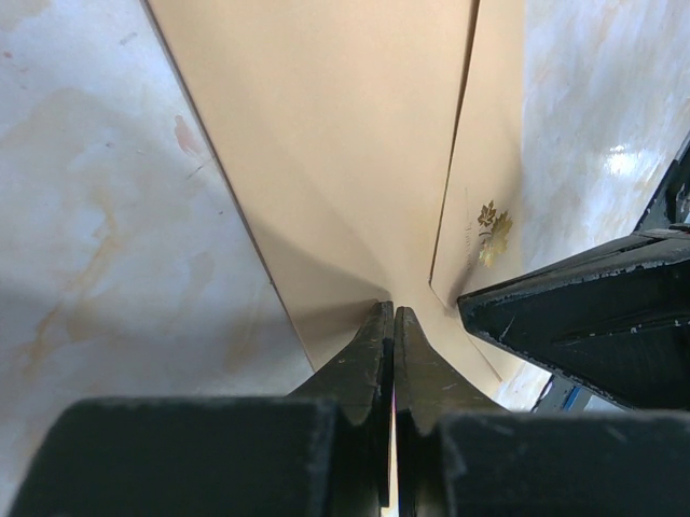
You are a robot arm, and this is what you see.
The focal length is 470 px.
Question: Determine the additional camera distance of point (404, 251) over point (258, 338). Report lengths in inches. No need to be exact. Don't use digits.
Answer: One inch

Question: Point (389, 144) closer than 2 inches to the lens?
Answer: No

Question: For this image, is point (171, 329) less than 6.4 inches away from the camera?
Answer: Yes

Question: Estimate, in the real 3D scene, the distance from point (547, 101) to point (276, 474). Report lengths in inches. No need to be exact. Don't use digits.
Answer: Seven inches

